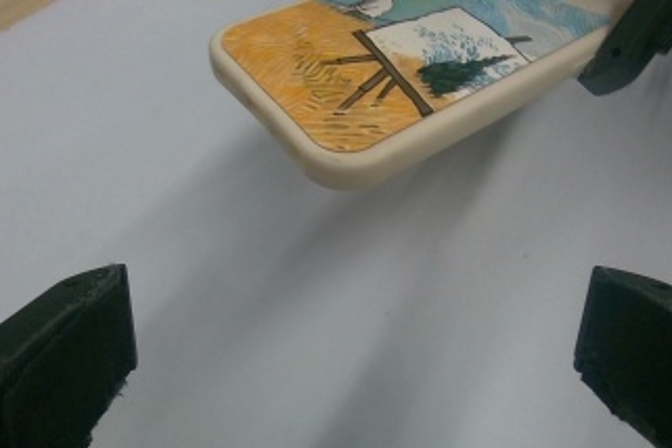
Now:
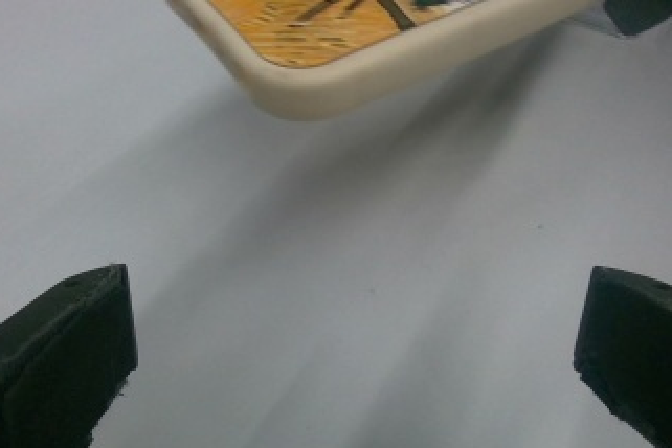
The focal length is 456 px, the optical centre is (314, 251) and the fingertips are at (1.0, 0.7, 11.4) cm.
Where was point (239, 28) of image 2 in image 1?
[293, 115]
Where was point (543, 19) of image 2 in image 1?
[530, 96]
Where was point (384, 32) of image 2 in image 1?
[410, 118]
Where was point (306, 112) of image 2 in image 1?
[351, 185]
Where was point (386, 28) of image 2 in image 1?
[411, 115]
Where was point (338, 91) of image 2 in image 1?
[377, 170]
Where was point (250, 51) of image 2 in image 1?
[304, 136]
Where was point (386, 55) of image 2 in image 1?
[413, 138]
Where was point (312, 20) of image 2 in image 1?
[351, 108]
